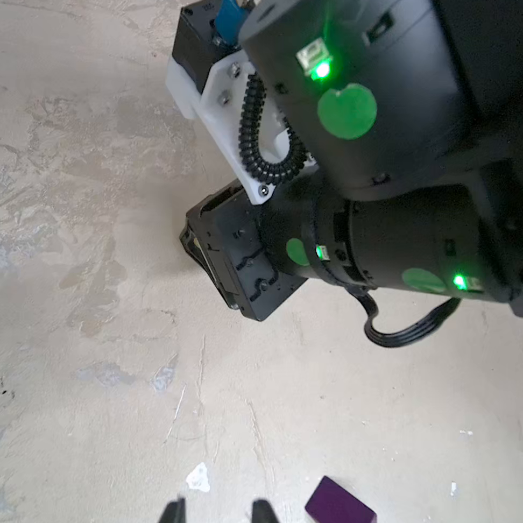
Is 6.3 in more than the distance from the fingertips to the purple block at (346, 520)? No.
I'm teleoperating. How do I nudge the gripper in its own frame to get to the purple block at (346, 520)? Right by 3.6 in, down by 6.8 in, forward by 3.8 in.
